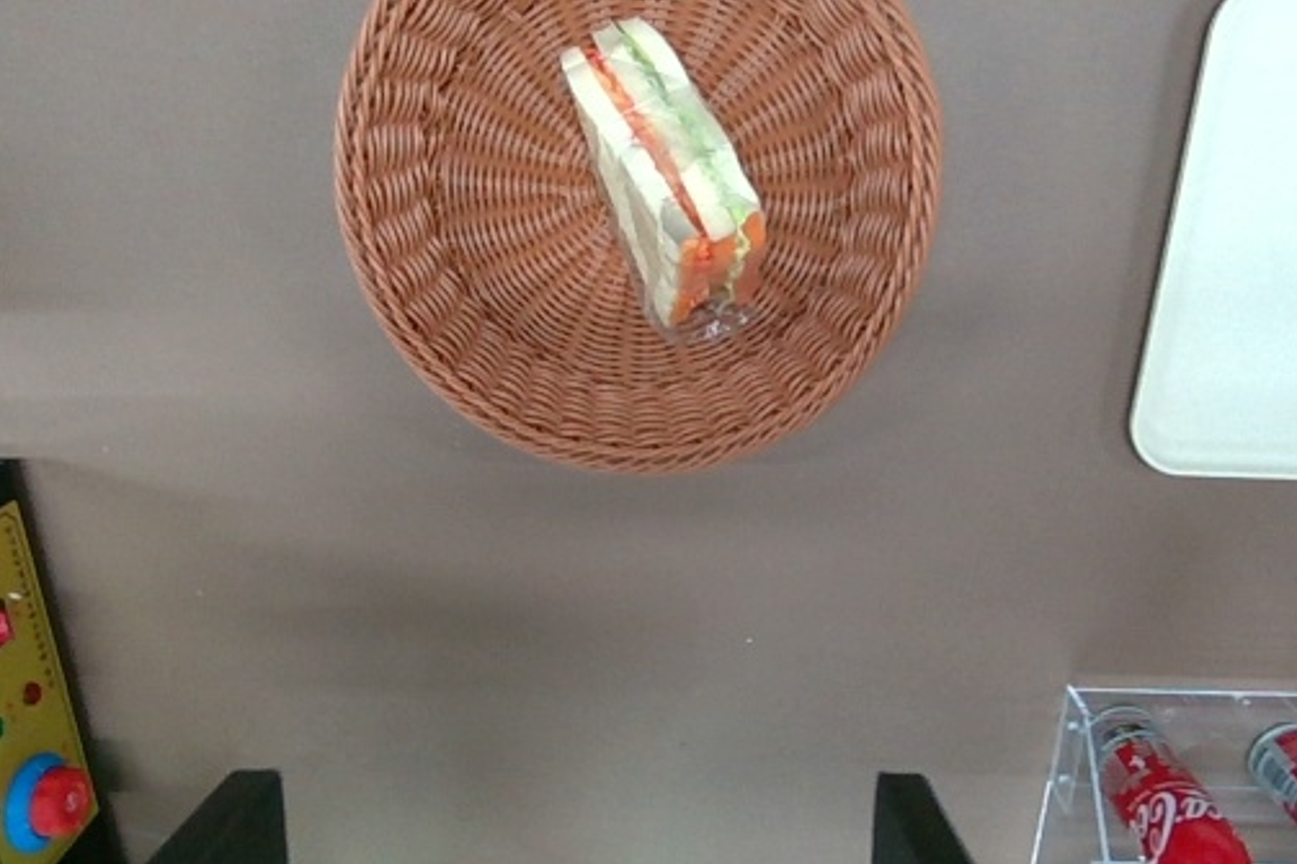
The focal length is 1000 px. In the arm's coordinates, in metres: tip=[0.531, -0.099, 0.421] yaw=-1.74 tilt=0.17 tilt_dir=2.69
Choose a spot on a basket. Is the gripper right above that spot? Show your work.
Basket: pixel (475, 220)
Spot straight below the gripper: (668, 331)
Offset right in the image ≈ -0.103 m
Offset up in the image ≈ 0.056 m
Image right, in the arm's axes = (cos(yaw), sin(yaw)) = (cos(-1.74), sin(-1.74)) = (-0.168, -0.986)
Image up, in the arm's axes = (-sin(yaw), cos(yaw)) = (0.986, -0.168)
Move = offset right · image right + offset up · image up = -0.103 · (-0.168, -0.986) + 0.056 · (0.986, -0.168) = (0.073, 0.092) m
Goal = tip + move = (0.531, -0.099) + (0.073, 0.092) = (0.604, -0.007) m
Length of the move = √(0.073² + 0.092²) = 0.117 m
Lined up (within 0.02 m)? 0.117 ≥ 0.02, so no
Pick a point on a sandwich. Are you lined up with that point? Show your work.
Sandwich: pixel (687, 207)
Spot straight below the gripper: (668, 331)
Offset right in the image ≈ 0.011 m
Offset up in the image ≈ 0.070 m
Image right, in the arm's axes = (cos(yaw), sin(yaw)) = (cos(-1.74), sin(-1.74)) = (-0.168, -0.986)
Image up, in the arm's axes = (-sin(yaw), cos(yaw)) = (0.986, -0.168)
Move = offset right · image right + offset up · image up = 0.011 · (-0.168, -0.986) + 0.070 · (0.986, -0.168) = (0.067, -0.023) m
Goal = tip + move = (0.531, -0.099) + (0.067, -0.023) = (0.598, -0.122) m
Length of the move = √(0.067² + (-0.023)²) = 0.071 m
Lined up (within 0.02 m)? 0.071 ≥ 0.02, so no
